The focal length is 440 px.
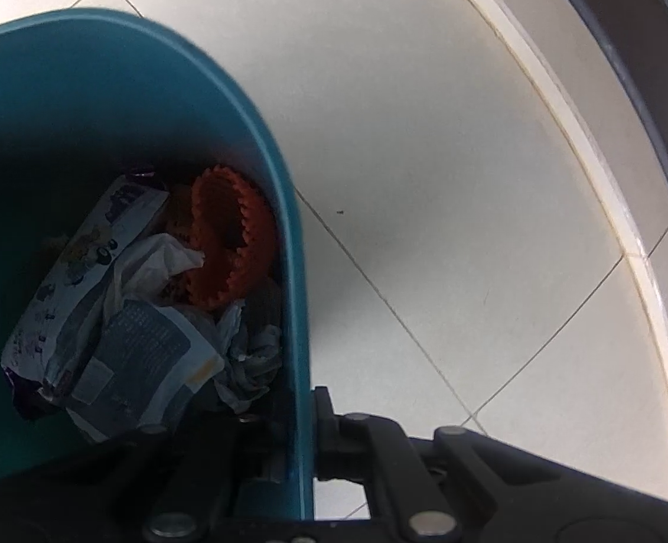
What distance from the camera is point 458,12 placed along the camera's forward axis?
0.990ft

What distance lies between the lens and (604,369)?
15.05 inches

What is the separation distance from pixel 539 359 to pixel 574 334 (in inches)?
1.76

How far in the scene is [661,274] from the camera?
37.8 cm

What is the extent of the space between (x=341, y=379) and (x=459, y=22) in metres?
0.29

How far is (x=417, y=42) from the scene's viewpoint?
11.82 inches

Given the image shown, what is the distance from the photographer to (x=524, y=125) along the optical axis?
327mm

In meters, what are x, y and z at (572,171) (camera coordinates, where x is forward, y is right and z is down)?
(0.341, 0.202, -0.088)

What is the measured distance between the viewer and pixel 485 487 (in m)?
0.07

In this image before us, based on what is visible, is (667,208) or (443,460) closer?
(443,460)

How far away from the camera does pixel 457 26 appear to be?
0.995 ft

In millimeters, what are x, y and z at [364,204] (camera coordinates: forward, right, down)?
(305, 21, -46)

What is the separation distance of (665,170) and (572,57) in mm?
154

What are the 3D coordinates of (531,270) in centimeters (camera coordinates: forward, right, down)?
(34.5, 16.2, -0.2)

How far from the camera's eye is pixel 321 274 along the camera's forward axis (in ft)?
0.99

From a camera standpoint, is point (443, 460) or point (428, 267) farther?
point (428, 267)

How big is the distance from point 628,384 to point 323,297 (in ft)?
1.14

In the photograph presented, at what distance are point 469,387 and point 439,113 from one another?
0.21 meters

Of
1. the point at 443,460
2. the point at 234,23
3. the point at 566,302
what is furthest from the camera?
the point at 566,302

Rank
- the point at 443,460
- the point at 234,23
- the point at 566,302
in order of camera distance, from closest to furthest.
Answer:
the point at 443,460, the point at 234,23, the point at 566,302

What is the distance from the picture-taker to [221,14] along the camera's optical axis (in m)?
0.27

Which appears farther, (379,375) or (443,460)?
(379,375)

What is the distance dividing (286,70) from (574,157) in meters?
0.25
